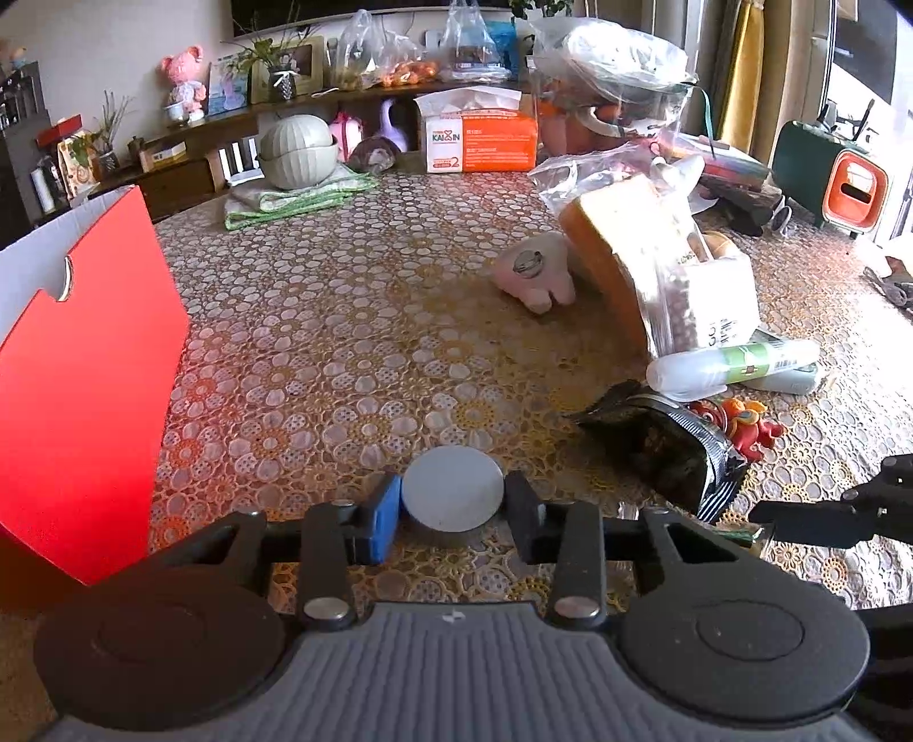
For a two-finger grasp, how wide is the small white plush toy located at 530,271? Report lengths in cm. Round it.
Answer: Maybe 5 cm.
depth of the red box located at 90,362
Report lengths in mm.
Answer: Somewhere near 134 mm.
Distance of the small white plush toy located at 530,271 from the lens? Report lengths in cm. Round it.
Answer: It's 25 cm away.
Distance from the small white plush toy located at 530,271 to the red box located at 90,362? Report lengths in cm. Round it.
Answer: Close to 24 cm.
